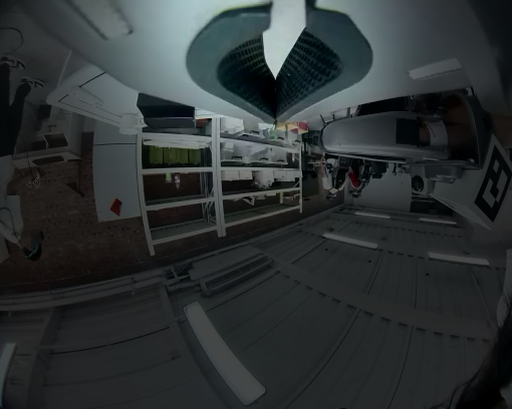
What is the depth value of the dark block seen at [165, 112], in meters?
0.63m
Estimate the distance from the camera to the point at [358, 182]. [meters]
2.90m
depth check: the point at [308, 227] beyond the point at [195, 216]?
yes
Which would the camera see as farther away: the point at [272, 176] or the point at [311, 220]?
the point at [311, 220]
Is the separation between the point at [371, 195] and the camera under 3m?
no
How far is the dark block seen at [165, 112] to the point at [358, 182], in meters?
3.54m
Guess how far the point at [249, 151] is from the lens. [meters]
2.50m
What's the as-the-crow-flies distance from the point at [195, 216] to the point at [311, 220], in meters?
3.84m
